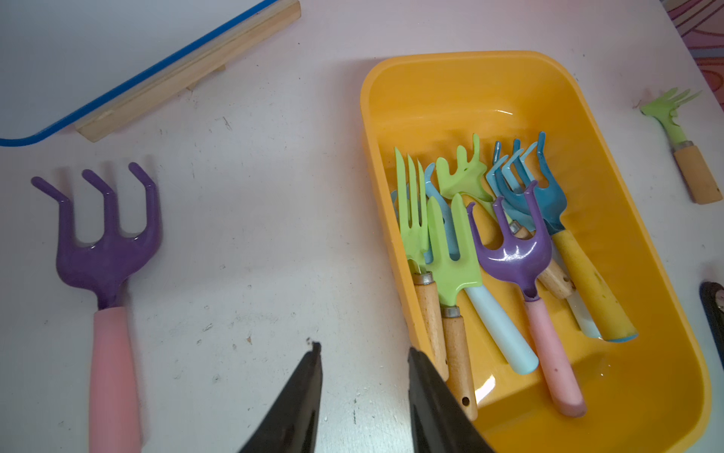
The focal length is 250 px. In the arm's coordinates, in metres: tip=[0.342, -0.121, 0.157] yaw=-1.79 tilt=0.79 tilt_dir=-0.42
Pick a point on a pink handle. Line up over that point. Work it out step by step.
Pink handle: at (114, 425)
Spot straight below the gripper: (331, 332)
Gap right in the image ≈ -0.146 m
Gap up in the image ≈ -0.051 m
Image right, in the arm's axes = (cos(yaw), sin(yaw)) = (cos(-1.79), sin(-1.79)) = (-0.217, -0.976)
Image up, in the arm's axes = (-sin(yaw), cos(yaw)) = (0.976, -0.217)
Move = gap right * image right + gap up * image up = -0.146 * (-0.217, -0.976) + (-0.051) * (0.976, -0.217) = (-0.018, 0.154) m
New position = tip + move = (0.342, -0.121) + (-0.018, 0.154) = (0.324, 0.033) m
Distance to move = sqrt((-0.018)^2 + 0.154^2) = 0.155 m
Lined up already (within 0.02 m)? 0.155 >= 0.02, so no
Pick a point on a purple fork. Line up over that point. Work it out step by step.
Purple fork: at (96, 268)
Spot straight below the gripper: (331, 332)
Gap right in the image ≈ -0.188 m
Gap up in the image ≈ 0.048 m
Image right, in the arm's axes = (cos(yaw), sin(yaw)) = (cos(-1.79), sin(-1.79)) = (-0.217, -0.976)
Image up, in the arm's axes = (-sin(yaw), cos(yaw)) = (0.976, -0.217)
Move = gap right * image right + gap up * image up = -0.188 * (-0.217, -0.976) + 0.048 * (0.976, -0.217) = (0.088, 0.173) m
New position = tip + move = (0.342, -0.121) + (0.088, 0.173) = (0.430, 0.052) m
Distance to move = sqrt(0.088^2 + 0.173^2) = 0.194 m
Lined up already (within 0.02 m)? 0.194 >= 0.02, so no
